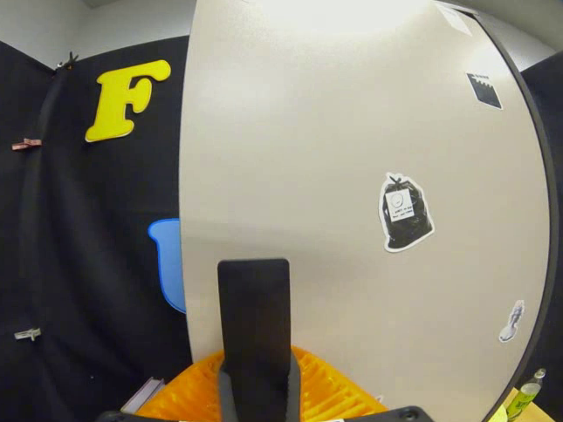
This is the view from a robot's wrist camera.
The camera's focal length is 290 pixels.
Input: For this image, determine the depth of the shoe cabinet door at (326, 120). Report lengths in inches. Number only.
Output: 5.9
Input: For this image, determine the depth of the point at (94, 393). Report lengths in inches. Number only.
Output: 22.3
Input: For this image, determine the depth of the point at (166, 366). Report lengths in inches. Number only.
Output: 24.5
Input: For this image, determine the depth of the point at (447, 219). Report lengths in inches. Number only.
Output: 6.0
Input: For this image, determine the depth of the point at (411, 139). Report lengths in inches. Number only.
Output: 6.0
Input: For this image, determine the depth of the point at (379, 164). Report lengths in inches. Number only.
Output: 5.9
